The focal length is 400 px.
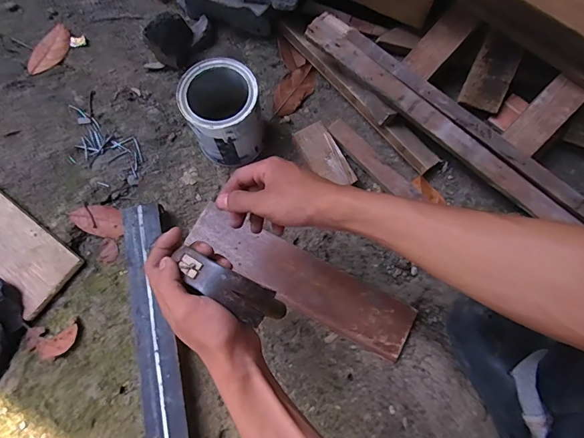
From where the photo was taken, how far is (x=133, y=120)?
67.7 cm

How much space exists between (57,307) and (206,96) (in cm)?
39.0

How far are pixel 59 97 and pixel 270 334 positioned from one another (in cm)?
54.0

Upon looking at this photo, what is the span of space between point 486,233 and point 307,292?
0.336 meters

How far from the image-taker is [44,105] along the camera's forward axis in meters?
0.685

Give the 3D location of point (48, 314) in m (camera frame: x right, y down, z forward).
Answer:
(-0.365, 0.143, 0.596)

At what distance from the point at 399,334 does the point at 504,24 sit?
0.463m

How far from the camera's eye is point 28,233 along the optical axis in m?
0.608

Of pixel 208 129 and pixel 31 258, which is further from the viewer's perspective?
pixel 31 258

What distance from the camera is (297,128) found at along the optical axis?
2.183 ft

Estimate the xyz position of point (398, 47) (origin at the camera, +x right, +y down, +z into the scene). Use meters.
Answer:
(0.181, -0.291, 0.676)

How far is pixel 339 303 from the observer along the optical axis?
0.580 meters

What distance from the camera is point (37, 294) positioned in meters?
0.591

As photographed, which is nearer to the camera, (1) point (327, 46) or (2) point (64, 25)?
(1) point (327, 46)

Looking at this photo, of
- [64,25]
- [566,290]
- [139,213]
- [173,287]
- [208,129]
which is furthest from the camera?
[64,25]

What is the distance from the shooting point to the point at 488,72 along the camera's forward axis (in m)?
0.616

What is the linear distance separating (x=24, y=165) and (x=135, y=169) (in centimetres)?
18.4

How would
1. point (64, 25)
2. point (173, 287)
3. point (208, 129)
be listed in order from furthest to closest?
point (64, 25) > point (208, 129) > point (173, 287)

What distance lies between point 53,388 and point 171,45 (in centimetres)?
55.1

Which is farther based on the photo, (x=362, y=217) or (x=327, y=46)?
(x=327, y=46)

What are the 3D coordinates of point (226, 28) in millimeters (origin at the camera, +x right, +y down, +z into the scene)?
(-116, -336, 701)

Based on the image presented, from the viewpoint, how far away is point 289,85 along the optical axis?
2.179 ft

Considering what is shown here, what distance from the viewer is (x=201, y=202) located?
25.16 inches
